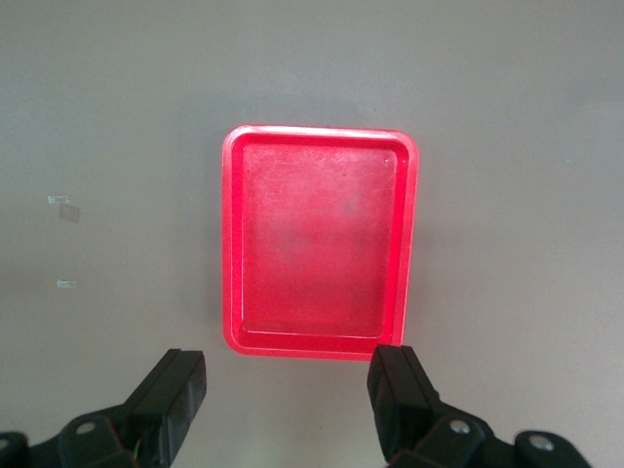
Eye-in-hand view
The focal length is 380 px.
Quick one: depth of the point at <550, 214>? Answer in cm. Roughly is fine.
Roughly 54 centimetres from the viewpoint.

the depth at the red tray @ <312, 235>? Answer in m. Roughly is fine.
It's roughly 0.56 metres from the lens.

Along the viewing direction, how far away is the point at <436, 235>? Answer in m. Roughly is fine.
0.55 metres.

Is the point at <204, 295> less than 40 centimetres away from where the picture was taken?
no

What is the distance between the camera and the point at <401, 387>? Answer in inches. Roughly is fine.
I'd estimate 5 inches.

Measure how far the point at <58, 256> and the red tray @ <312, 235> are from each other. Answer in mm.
~392 millimetres

